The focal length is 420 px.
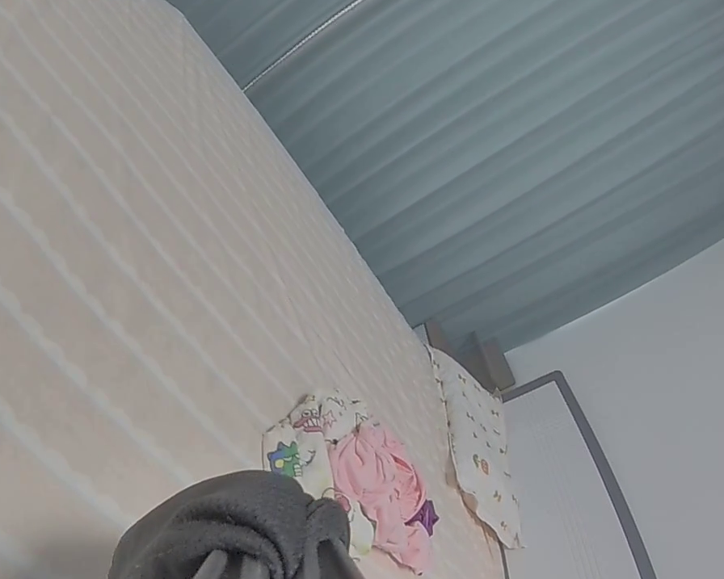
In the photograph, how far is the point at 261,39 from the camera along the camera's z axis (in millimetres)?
1465

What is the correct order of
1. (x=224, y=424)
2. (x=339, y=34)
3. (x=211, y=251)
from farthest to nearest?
1. (x=339, y=34)
2. (x=211, y=251)
3. (x=224, y=424)

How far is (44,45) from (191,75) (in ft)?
1.645

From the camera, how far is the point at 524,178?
171.4 cm

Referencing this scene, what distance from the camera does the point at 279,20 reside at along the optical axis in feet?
4.704

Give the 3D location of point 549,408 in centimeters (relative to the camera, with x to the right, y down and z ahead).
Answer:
(77.8, 46.9, 164.5)

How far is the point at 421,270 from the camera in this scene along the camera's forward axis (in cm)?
192.2

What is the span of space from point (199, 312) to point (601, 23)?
182.6 cm

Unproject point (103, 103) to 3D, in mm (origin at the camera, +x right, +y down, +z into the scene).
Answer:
(-375, -289, 526)

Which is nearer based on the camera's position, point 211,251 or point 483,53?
point 211,251

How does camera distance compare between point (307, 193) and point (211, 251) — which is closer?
point (211, 251)

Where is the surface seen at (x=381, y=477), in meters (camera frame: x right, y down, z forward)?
(0.033, 0.257, 0.550)

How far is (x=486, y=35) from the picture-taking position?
1.462 m

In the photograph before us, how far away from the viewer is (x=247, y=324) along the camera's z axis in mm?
601

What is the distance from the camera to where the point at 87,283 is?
0.359 meters

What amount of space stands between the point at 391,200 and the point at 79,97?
139.5 cm

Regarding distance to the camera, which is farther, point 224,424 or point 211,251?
point 211,251

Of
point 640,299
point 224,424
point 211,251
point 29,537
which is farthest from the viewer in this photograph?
point 640,299

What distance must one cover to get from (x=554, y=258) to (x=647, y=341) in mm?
540

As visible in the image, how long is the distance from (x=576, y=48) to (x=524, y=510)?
5.586ft

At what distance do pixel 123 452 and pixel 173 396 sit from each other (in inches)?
3.73

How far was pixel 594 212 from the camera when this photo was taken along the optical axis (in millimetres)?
1778

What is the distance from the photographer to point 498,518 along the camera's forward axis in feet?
3.951
